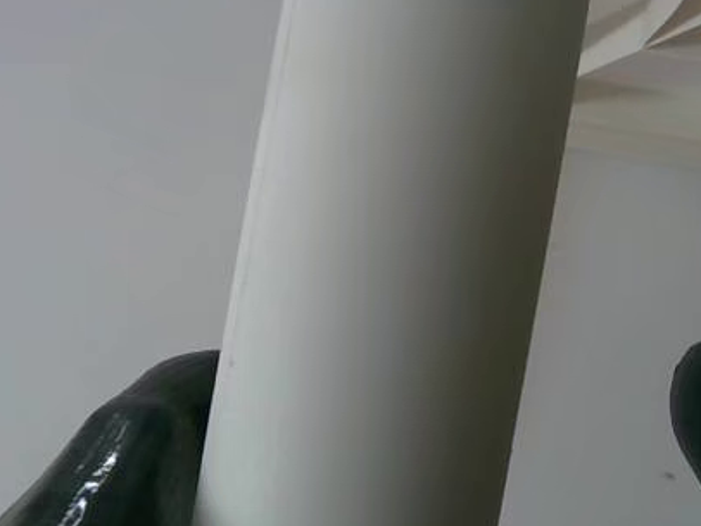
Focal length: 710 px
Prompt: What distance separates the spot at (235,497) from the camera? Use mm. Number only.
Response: 66

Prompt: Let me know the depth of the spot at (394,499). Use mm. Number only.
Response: 63

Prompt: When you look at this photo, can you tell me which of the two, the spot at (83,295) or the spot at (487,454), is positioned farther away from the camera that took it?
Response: spot at (83,295)

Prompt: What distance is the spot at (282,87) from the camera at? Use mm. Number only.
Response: 71

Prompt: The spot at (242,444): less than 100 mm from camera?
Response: Yes.

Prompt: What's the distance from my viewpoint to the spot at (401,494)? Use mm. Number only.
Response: 63

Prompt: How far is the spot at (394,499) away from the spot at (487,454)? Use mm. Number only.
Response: 11

